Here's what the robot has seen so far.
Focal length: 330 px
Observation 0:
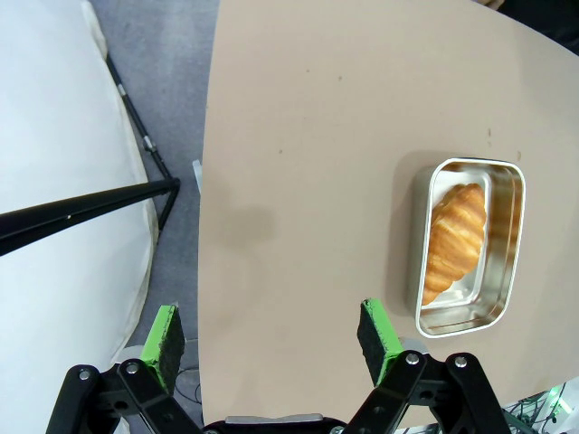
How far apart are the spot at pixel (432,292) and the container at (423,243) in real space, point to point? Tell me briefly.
Around 6.4 cm.
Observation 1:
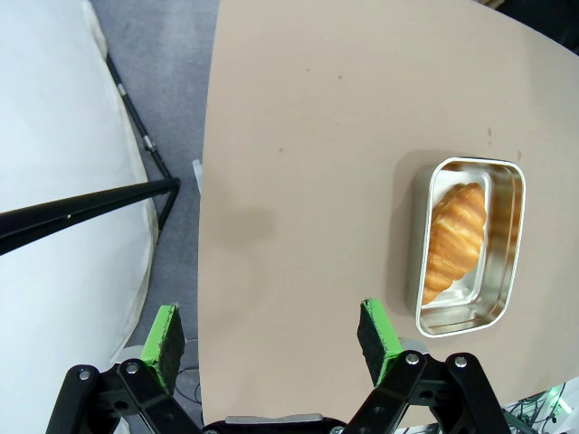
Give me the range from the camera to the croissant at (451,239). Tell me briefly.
30.3 cm.
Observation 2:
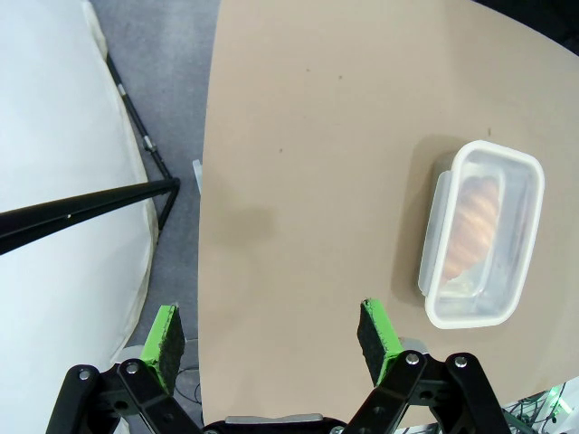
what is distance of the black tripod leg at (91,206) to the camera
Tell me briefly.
Somewhere near 48.4 cm.
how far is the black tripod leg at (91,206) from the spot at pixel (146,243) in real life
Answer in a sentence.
I get 65.8 cm.
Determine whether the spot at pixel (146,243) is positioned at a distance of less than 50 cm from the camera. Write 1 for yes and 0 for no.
0
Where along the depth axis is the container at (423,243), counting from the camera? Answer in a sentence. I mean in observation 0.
The camera is 30.5 cm from the container at (423,243).
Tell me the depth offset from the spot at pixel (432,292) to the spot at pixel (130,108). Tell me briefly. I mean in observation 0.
About 80.2 cm further away.
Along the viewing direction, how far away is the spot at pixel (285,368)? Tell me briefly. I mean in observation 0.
36.7 cm.
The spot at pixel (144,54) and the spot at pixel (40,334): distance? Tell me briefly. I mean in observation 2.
Roughly 105.6 cm.
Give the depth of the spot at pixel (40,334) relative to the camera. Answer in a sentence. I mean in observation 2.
It's 53.8 cm away.
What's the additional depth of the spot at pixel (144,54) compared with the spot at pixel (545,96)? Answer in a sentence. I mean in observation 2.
It's 77.3 cm farther away.
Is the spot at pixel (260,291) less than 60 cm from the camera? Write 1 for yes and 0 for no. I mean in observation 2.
1
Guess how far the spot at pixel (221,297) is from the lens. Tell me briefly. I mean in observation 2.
34.4 cm, roughly.
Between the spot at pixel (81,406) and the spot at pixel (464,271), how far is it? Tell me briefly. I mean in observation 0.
Somewhere around 34.7 cm.
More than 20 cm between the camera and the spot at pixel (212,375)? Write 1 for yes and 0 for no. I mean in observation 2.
1
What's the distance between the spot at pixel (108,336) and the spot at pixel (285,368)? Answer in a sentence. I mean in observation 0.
The distance is about 79.2 cm.
